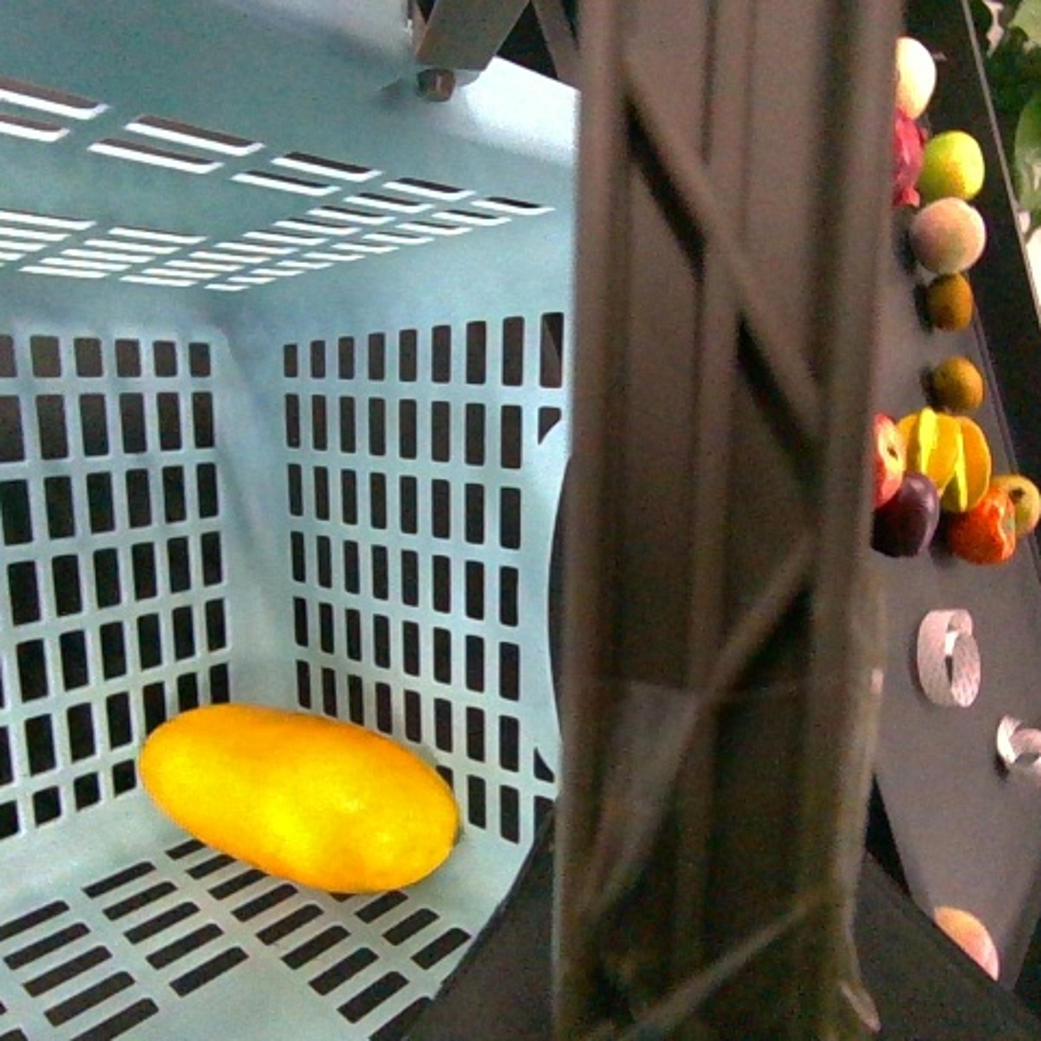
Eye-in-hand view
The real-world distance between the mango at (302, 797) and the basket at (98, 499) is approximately 5 in.
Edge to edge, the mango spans 2 in.
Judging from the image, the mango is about 5 in long.
